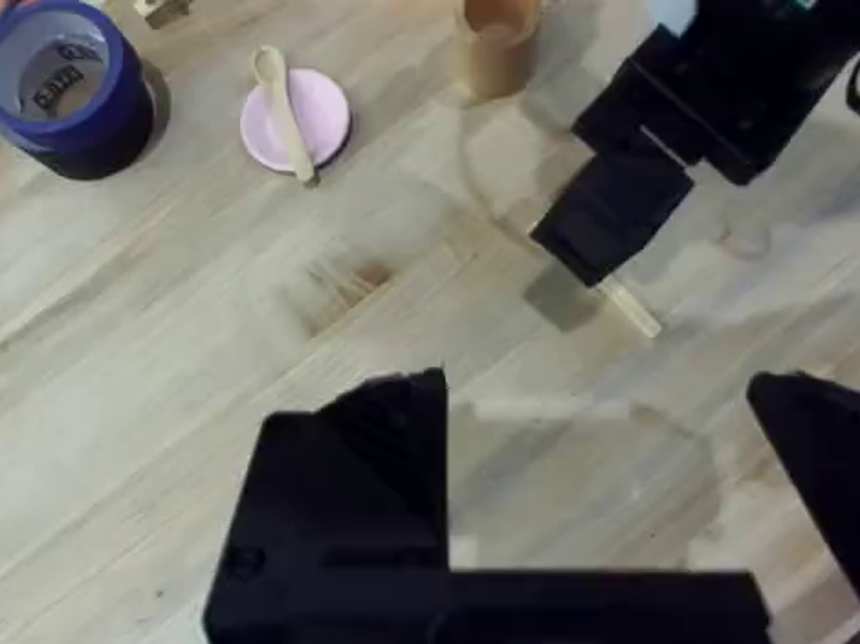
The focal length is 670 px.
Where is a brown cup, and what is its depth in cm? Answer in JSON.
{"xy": [497, 43], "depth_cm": 43.1}
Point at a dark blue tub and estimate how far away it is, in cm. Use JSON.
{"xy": [59, 83], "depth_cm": 49.7}
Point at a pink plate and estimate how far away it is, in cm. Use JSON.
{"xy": [305, 116], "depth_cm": 48.7}
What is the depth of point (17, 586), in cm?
44.1
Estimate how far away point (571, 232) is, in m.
0.280
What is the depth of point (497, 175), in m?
0.476
